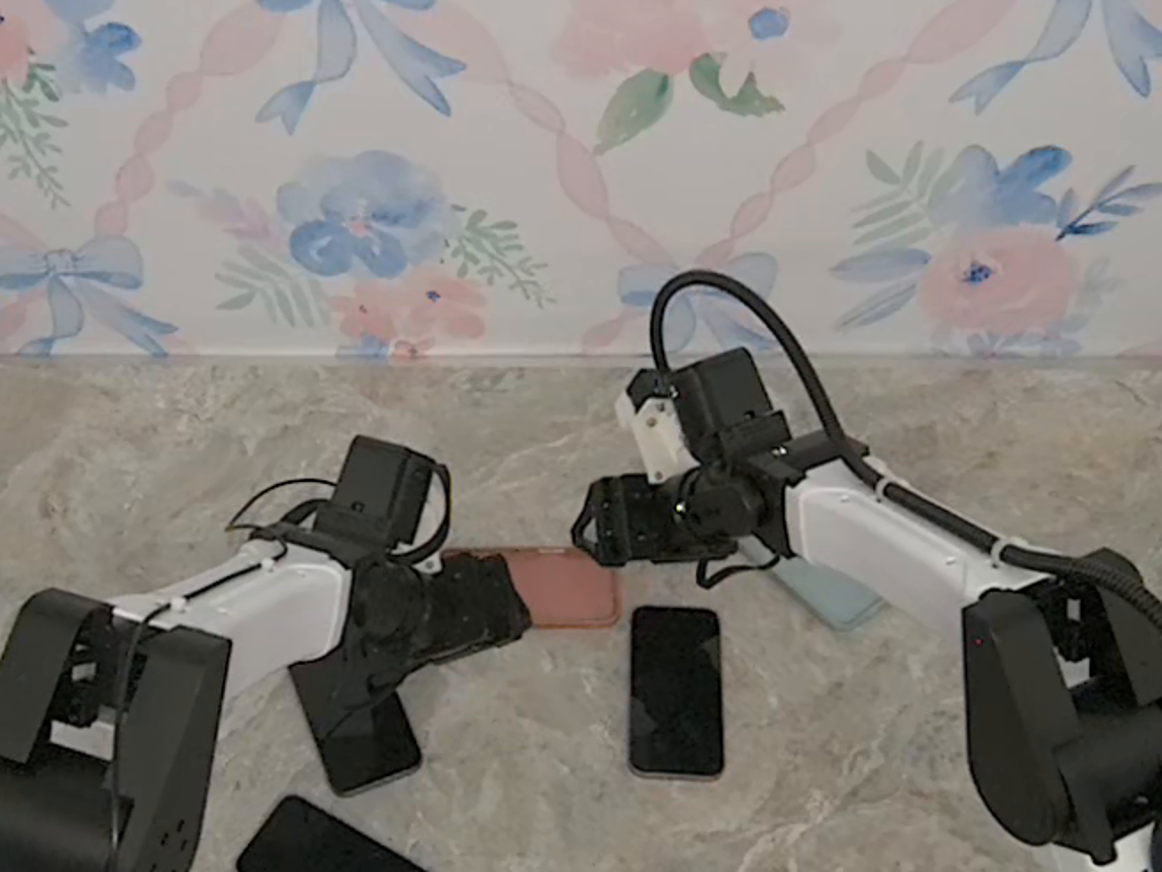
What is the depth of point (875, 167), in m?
1.109
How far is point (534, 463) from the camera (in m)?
1.166
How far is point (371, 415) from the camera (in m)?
1.199
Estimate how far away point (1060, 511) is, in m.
1.133
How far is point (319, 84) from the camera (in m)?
1.047
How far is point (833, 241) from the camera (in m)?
1.171
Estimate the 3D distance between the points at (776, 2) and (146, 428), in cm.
64.1
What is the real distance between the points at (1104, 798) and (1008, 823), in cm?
5.0
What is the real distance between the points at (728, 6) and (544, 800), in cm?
61.2
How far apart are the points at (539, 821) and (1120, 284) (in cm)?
72.9
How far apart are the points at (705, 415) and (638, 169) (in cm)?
30.1
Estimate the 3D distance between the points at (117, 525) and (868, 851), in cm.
65.4
